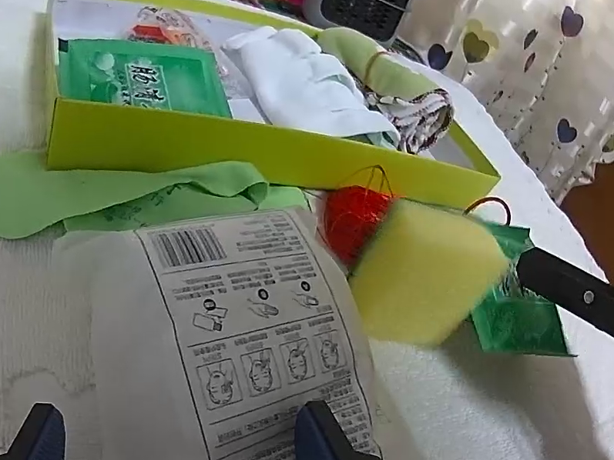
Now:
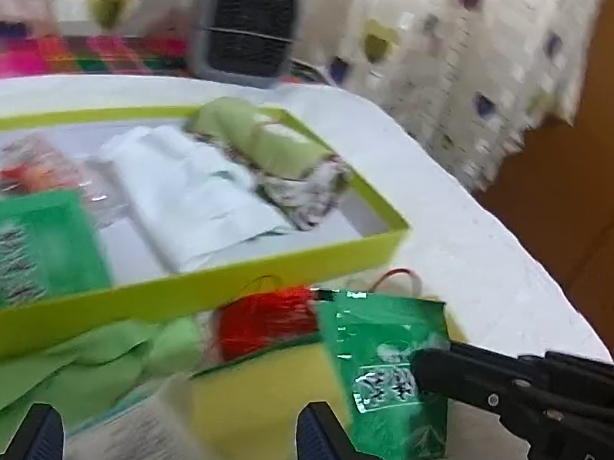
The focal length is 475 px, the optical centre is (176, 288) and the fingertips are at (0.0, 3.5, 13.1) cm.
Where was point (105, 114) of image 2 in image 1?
[235, 13]
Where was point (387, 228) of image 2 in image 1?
[480, 172]
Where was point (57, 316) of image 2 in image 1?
[185, 135]
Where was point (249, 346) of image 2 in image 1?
[362, 219]
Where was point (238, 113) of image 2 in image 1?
[358, 40]
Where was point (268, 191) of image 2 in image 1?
[379, 109]
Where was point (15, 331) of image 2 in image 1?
[141, 139]
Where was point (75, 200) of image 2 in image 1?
[209, 60]
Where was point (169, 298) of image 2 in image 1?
[289, 154]
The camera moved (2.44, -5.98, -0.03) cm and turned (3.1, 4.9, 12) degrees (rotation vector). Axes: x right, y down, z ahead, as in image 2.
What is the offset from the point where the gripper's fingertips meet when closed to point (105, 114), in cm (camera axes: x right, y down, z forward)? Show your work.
Match in image 1: (235, 13)
Lens distortion: too large to triangulate
Depth: about 29.3 cm
Right of the camera: about -4.7 cm
Down from the camera: about -11.4 cm
From the fingertips = (right, down, depth) - fingertips = (-4.7, -11.4, 29.3) - (0.0, 3.5, 13.1) = (-4.7, -14.9, 16.2) cm
Would closing now pinch that exact spot? no
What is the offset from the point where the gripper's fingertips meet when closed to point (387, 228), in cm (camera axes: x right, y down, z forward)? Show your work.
Match in image 1: (480, 172)
Lens distortion: too large to triangulate
Depth: about 29.0 cm
Right of the camera: about 13.9 cm
Down from the camera: about -4.0 cm
From the fingertips = (right, down, depth) - fingertips = (13.9, -4.0, 29.0) - (0.0, 3.5, 13.1) = (13.9, -7.5, 15.9) cm
Would closing now pinch that exact spot? no
